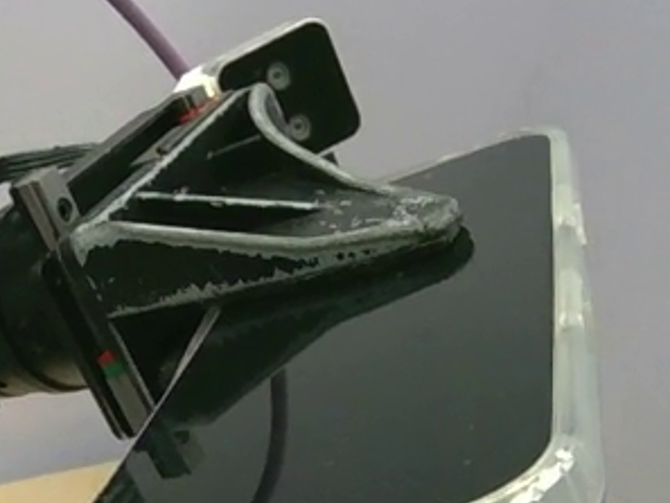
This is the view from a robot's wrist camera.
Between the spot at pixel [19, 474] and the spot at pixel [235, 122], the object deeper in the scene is the spot at pixel [19, 474].
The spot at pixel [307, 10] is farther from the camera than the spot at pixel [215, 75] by 47.5 cm.
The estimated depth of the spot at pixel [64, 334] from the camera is 22.3 cm.
